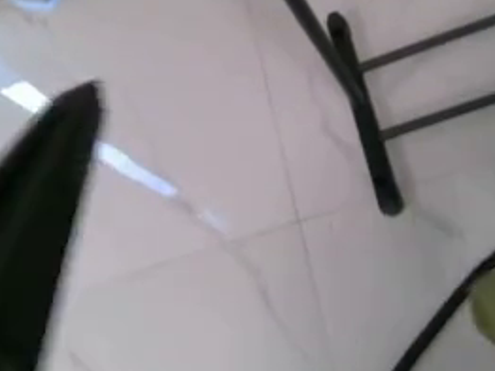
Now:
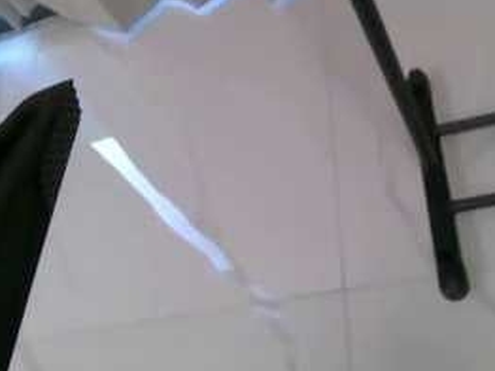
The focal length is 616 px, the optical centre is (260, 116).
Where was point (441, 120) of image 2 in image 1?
[362, 58]
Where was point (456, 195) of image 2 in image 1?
[383, 125]
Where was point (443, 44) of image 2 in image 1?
out of view
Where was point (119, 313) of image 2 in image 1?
[100, 273]
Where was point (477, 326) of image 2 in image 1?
[413, 236]
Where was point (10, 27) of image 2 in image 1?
out of view
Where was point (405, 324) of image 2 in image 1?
[354, 242]
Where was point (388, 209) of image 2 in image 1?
[326, 144]
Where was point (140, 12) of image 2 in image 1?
out of view
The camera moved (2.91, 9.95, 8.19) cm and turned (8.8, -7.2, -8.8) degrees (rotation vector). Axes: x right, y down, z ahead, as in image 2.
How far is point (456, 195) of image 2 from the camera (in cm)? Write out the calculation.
Match in image 1: (383, 125)
Lens distortion: small
With the camera's turn undone = (383, 125) rotated by (-8.8, 7.2, 8.8) degrees = (458, 248)
Shift in y = 248 - 195 = 53 px
Pixels from centre = 248 - 116 = 132 px
Depth = (focal length · move down - pixels from centre · move ahead) / shift = (616 · 9.95 - 132 · 8.19) / 53 = (6129.2 - 1081.08) / 53 = 5048.12 / 53 = 95.2 cm
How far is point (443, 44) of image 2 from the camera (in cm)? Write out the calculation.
Match in image 1: out of view, so can't triangulate
Estimated depth ≈ 114.0 cm
